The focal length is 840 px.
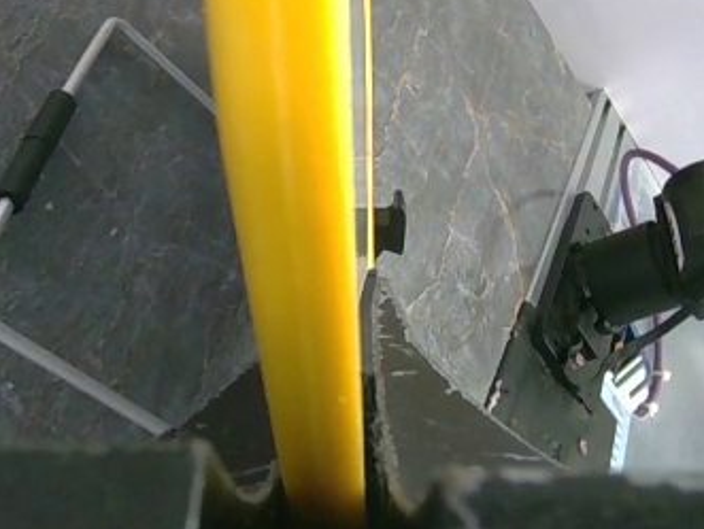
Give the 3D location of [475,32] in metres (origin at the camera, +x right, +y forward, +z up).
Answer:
(0.095, 0.630, 0.179)

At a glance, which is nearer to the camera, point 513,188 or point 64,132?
point 64,132

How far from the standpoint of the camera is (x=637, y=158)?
81.6cm

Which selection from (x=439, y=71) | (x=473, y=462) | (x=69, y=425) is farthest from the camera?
(x=439, y=71)

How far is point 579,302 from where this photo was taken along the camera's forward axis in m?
0.57

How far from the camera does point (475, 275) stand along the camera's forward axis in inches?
19.62

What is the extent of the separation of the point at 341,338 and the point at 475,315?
1.395ft

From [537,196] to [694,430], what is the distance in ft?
0.80

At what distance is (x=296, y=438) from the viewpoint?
0.07m

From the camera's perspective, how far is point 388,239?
0.40 metres

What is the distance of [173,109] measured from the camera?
34.3cm

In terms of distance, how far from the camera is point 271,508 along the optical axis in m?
0.07

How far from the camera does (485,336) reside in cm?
48.2

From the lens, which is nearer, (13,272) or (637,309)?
(13,272)

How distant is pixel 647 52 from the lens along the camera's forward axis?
0.78 meters

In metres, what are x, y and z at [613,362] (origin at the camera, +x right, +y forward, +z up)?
(0.180, 0.580, -0.066)

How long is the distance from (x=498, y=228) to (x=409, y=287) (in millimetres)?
129

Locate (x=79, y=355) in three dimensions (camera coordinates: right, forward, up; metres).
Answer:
(-0.088, 0.273, -0.029)

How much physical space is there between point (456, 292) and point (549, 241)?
153 mm

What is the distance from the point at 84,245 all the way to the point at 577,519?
0.893 ft

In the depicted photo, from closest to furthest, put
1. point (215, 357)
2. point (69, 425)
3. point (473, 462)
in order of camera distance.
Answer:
point (473, 462), point (69, 425), point (215, 357)

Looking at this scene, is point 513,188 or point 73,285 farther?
point 513,188

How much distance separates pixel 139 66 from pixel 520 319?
28.9 centimetres
